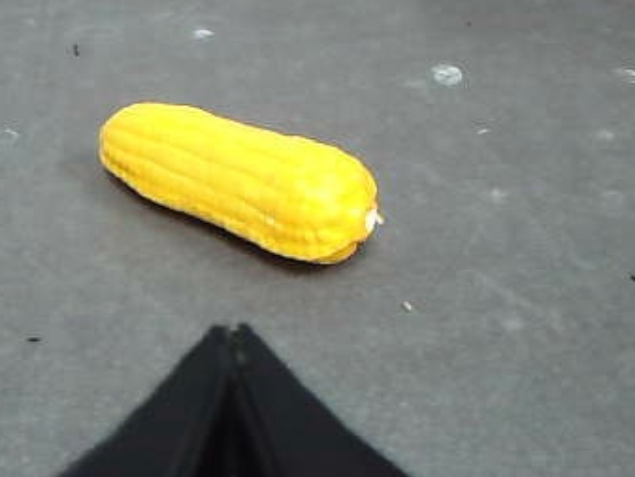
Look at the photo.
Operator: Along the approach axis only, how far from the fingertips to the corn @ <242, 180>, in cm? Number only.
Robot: 19.4
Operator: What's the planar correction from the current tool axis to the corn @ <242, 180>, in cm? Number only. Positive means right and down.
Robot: 0.4, 4.0
